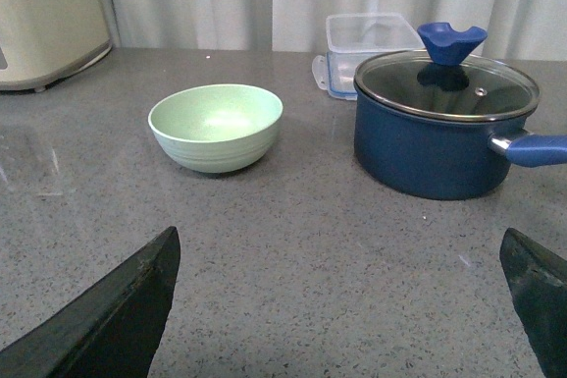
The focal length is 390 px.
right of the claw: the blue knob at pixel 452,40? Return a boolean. True
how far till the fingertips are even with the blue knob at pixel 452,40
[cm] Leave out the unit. 26.7
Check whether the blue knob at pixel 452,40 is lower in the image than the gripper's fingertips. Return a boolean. False
